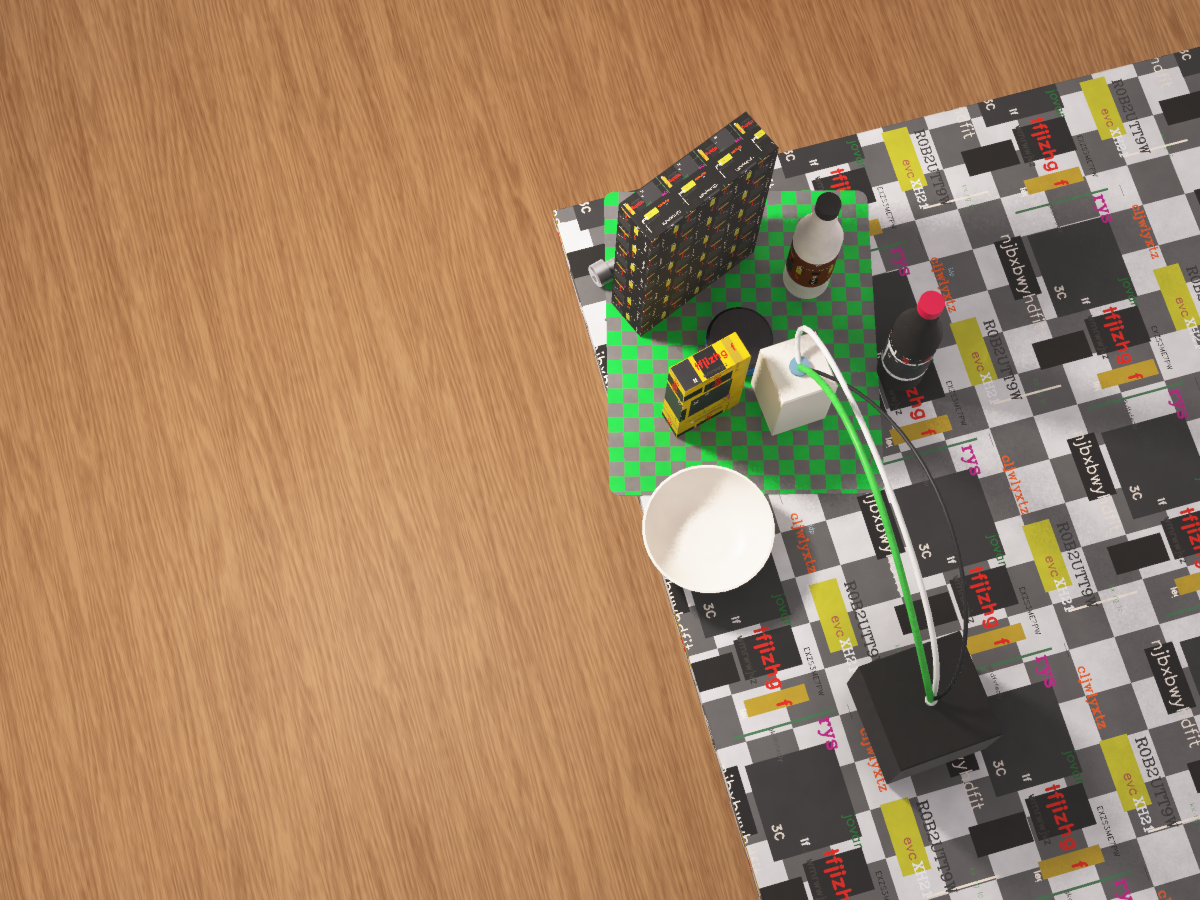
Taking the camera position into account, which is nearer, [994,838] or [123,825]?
[994,838]

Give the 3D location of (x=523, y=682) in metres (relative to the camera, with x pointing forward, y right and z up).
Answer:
(3.405, -0.127, -0.385)

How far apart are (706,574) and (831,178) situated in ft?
1.852

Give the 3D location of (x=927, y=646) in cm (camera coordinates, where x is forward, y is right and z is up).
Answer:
(240.4, 38.3, -23.0)

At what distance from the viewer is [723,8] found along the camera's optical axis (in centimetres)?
378.7

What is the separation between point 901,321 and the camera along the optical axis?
2.475m

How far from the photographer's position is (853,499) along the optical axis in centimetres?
257.0

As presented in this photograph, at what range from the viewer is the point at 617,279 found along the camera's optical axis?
8.352 feet

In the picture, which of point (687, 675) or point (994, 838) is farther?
point (687, 675)

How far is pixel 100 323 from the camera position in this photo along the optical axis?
11.734ft

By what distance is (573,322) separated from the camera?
359.7 centimetres

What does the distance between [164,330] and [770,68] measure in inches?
46.77

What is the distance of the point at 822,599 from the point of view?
99.62 inches

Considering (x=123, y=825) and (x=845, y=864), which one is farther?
(x=123, y=825)

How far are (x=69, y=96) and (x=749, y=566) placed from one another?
71.73 inches

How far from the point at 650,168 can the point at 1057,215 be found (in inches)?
44.72

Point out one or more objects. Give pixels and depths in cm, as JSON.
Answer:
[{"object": "bottle", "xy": [912, 343], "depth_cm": 246.9}]

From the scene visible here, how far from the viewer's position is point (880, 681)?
94.12 inches
